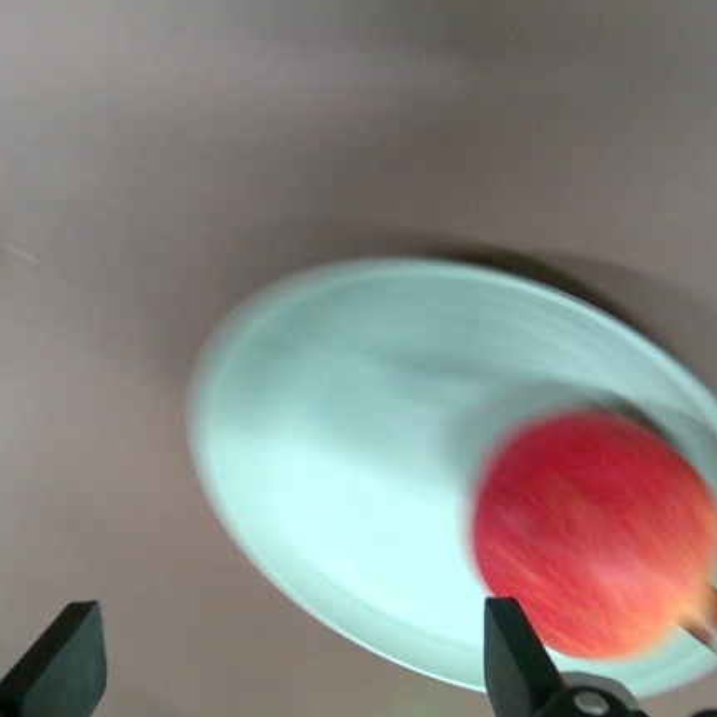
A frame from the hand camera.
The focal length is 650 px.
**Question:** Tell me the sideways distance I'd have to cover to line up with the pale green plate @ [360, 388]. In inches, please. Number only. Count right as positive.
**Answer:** 0.8

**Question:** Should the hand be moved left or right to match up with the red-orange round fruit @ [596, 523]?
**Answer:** right

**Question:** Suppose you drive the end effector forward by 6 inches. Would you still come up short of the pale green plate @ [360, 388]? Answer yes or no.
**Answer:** No.

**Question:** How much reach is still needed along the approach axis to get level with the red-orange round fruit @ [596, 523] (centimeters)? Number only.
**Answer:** 2.9

